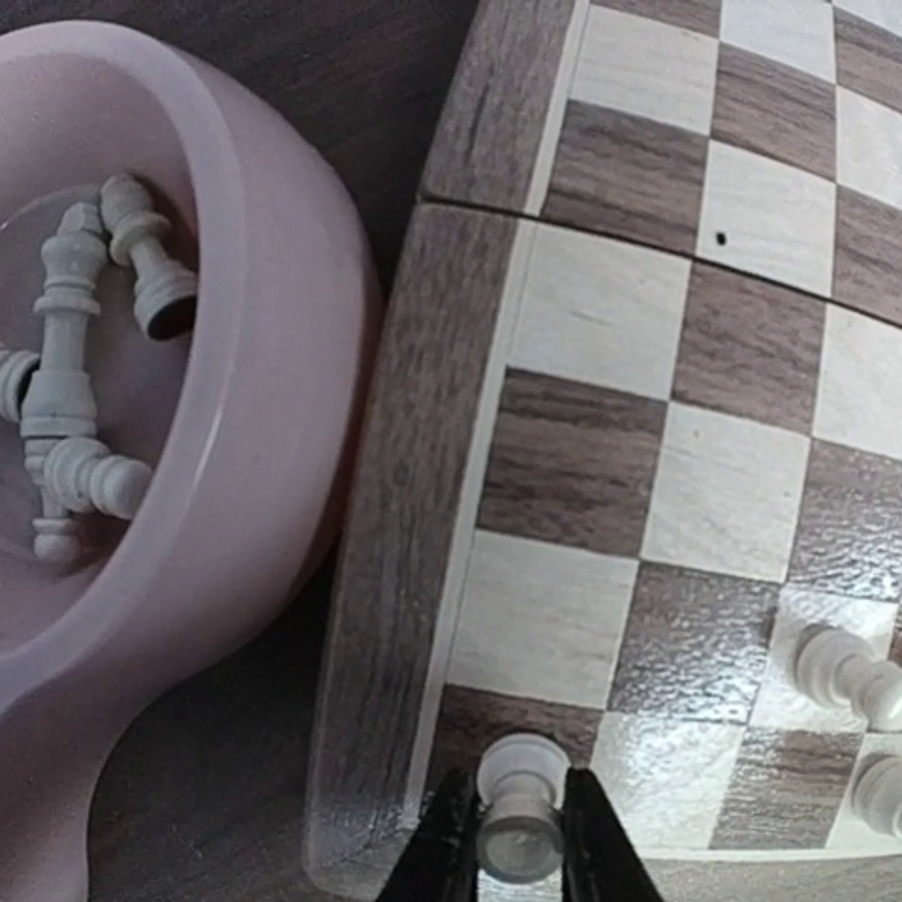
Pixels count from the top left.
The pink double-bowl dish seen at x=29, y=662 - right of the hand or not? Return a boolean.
False

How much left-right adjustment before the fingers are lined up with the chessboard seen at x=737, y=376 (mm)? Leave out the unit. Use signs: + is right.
41

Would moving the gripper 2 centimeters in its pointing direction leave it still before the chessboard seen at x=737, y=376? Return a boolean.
True

